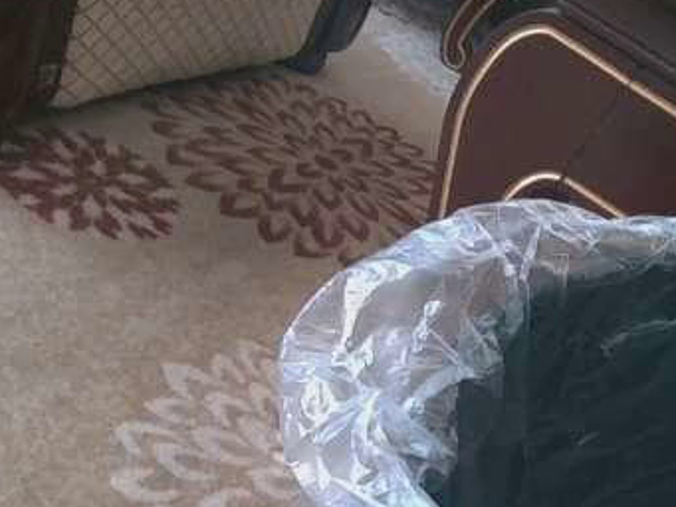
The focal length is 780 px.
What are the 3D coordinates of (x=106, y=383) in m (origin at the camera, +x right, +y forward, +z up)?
(-0.205, 0.686, -0.115)

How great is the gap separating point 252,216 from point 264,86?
428 mm

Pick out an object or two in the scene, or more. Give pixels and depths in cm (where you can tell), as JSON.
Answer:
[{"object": "dark brown table", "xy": [647, 98], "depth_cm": 62.3}, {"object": "crinkly clear plastic liner", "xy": [447, 355]}]

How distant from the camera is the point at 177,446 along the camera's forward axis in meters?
0.663

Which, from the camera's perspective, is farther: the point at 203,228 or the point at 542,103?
the point at 203,228

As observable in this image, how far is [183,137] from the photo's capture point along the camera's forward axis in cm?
111.2

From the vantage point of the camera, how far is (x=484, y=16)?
1.962 m

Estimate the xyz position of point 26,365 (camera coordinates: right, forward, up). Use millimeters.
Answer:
(-266, 664, -96)

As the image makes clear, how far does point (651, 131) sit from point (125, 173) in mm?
616

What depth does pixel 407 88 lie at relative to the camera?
1722 millimetres

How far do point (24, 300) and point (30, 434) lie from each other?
0.163 meters

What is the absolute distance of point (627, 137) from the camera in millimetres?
638

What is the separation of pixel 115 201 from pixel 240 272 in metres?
0.166

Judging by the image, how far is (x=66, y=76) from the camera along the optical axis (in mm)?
911

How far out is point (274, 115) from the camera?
4.296ft

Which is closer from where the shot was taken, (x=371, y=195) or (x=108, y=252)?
(x=108, y=252)

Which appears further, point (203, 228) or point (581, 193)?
point (203, 228)

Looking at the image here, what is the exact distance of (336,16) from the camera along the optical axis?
4.718 feet
